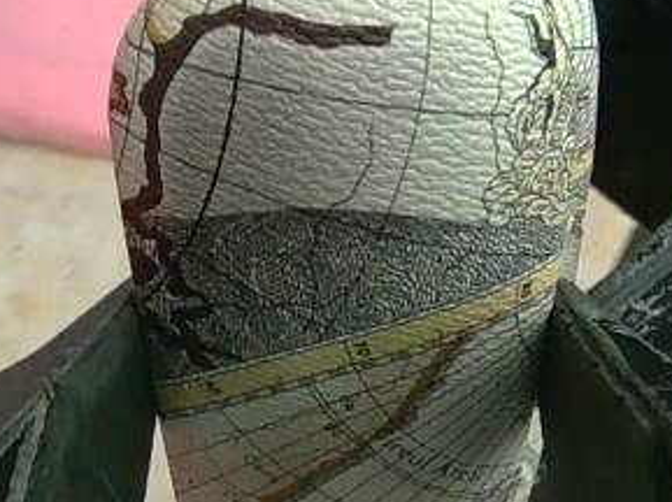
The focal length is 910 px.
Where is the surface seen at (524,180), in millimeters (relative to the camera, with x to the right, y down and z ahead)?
(23, -9, 112)

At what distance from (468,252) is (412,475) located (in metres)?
0.040

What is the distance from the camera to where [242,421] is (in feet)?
0.427

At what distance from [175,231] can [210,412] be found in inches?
1.17

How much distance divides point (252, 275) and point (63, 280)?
42.4 centimetres

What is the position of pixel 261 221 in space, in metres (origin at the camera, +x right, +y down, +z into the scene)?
(-0.009, -0.004, 0.112)

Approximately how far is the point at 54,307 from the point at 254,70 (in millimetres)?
431

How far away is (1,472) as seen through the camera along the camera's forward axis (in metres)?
0.082

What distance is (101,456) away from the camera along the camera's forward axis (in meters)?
0.112

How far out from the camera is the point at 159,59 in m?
0.105

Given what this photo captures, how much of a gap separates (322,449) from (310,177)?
4.4 cm

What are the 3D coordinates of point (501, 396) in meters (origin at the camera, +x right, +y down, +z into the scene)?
(0.024, 0.021, 0.133)

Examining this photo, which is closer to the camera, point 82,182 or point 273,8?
point 273,8

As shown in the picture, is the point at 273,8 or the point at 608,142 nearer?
the point at 273,8

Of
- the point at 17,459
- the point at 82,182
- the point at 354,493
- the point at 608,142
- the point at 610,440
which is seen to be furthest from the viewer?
the point at 82,182

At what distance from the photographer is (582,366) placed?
11.8 centimetres

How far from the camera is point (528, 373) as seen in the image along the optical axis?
0.134 metres

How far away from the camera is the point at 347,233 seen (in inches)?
4.40

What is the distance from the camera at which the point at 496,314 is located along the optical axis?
4.82 inches

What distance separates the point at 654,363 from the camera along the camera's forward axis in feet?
0.353

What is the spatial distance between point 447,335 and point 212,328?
0.031 m

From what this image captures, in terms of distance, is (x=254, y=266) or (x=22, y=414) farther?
(x=254, y=266)

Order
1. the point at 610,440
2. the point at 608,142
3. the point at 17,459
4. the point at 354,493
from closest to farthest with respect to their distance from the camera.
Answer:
the point at 17,459
the point at 610,440
the point at 354,493
the point at 608,142
